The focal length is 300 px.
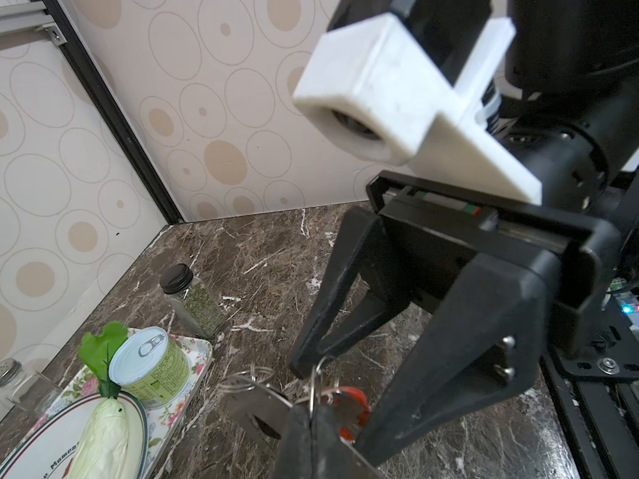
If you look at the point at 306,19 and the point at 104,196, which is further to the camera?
the point at 104,196

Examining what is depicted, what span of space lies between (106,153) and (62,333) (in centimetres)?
36.2

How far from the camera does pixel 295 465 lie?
0.07m

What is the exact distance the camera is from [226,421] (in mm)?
339

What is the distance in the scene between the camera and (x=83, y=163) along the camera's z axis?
608 mm

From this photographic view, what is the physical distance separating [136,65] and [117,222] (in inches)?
12.24

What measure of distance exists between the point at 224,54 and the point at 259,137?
0.497 feet

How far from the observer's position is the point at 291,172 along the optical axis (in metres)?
0.69

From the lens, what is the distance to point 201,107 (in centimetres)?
63.1

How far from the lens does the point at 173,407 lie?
14.39 inches

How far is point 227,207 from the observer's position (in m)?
0.78

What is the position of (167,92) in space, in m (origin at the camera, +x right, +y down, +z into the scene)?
(-0.318, -0.285, 0.627)

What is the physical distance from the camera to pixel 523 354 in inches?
4.21

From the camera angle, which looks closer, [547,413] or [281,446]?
[281,446]

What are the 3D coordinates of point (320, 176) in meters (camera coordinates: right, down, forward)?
(0.002, -0.130, 0.679)

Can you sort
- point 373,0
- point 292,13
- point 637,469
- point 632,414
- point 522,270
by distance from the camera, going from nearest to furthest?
point 373,0 < point 522,270 < point 637,469 < point 632,414 < point 292,13

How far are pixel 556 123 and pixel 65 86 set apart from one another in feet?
2.59

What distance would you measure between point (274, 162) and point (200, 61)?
22.7 cm

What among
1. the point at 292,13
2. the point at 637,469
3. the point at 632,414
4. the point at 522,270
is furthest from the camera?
the point at 292,13

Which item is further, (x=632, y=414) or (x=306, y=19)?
(x=306, y=19)

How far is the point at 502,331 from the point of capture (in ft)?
0.32

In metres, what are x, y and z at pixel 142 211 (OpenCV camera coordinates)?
(-0.438, -0.063, 0.732)

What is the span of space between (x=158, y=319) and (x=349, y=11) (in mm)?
537
